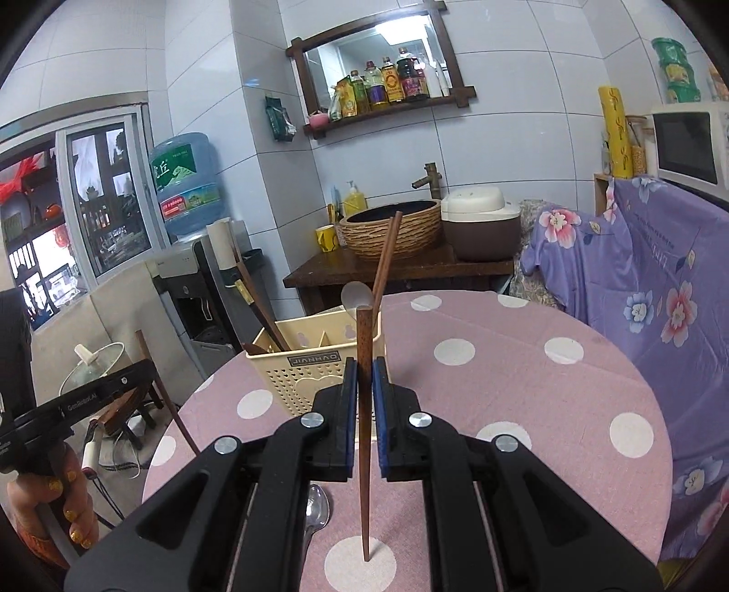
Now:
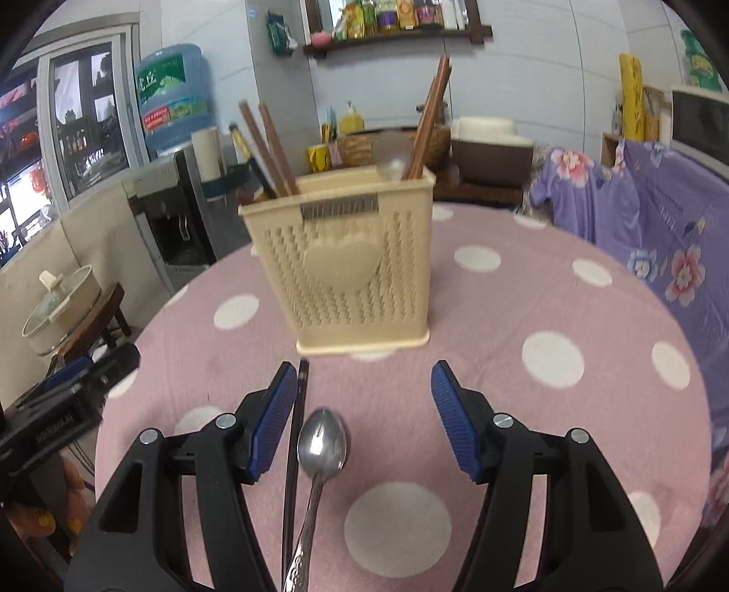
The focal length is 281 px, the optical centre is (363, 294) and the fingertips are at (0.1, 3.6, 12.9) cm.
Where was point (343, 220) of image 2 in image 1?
[318, 365]
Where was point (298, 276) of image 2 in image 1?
[293, 397]
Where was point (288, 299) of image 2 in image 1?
[289, 410]
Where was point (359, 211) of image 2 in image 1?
[328, 359]
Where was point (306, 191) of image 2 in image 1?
[292, 340]
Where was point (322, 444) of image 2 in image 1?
[313, 508]
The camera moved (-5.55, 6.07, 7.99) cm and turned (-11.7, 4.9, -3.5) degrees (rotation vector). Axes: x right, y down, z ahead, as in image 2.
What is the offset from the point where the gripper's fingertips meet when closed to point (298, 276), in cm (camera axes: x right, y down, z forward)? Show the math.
Same point in image 1: (293, 397)
Lens distortion: too large to triangulate
Depth ≈ 21.7 cm
Right of the camera ≈ -5.2 cm
Down from the camera ≈ -1.4 cm
From the fingertips = (right, down, depth) - fingertips = (-5.2, -1.4, 21.7) - (0.1, 3.6, 12.9) = (-5.3, -5.0, 8.8) cm
Would the fingertips close on that exact spot? no
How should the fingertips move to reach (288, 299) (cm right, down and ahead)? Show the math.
Same point in image 1: (289, 410)
Lens distortion: too large to triangulate
Depth ≈ 23.3 cm
Right of the camera ≈ -6.4 cm
Down from the camera ≈ 0.4 cm
From the fingertips = (right, down, depth) - fingertips = (-6.4, 0.4, 23.3) - (0.1, 3.6, 12.9) = (-6.5, -3.2, 10.4) cm
Would the fingertips close on that exact spot? no
